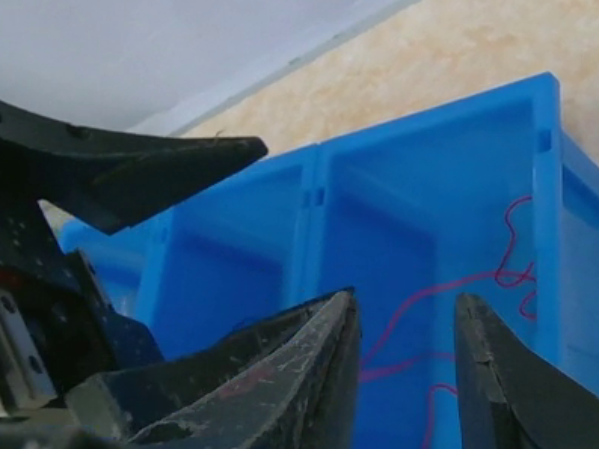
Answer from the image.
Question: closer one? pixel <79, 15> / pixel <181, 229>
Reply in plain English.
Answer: Pixel <181, 229>, by the look of it.

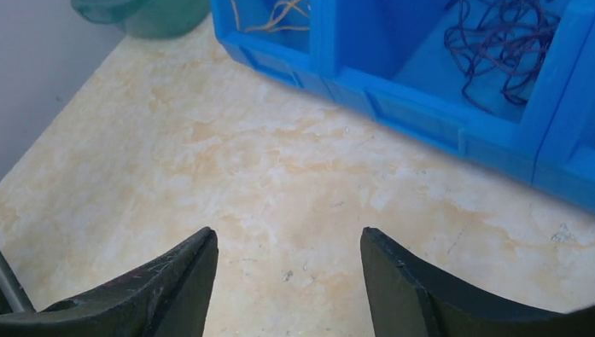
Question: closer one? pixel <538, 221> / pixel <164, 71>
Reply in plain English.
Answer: Pixel <538, 221>, by the look of it.

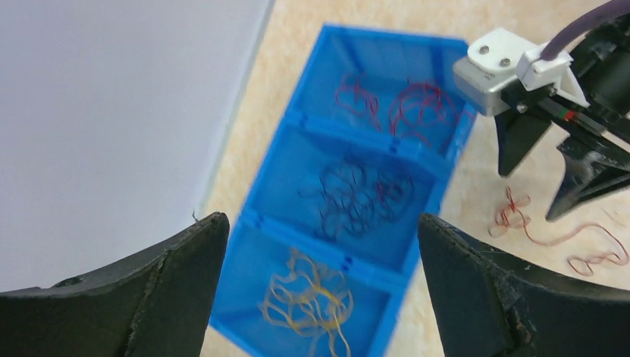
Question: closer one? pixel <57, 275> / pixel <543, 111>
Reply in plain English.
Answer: Pixel <543, 111>, by the look of it.

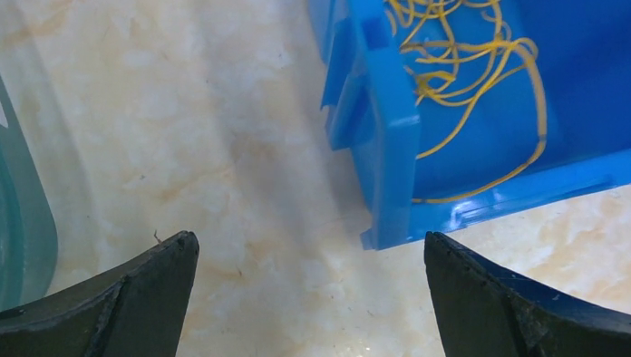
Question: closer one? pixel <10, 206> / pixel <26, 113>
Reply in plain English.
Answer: Pixel <10, 206>, by the look of it.

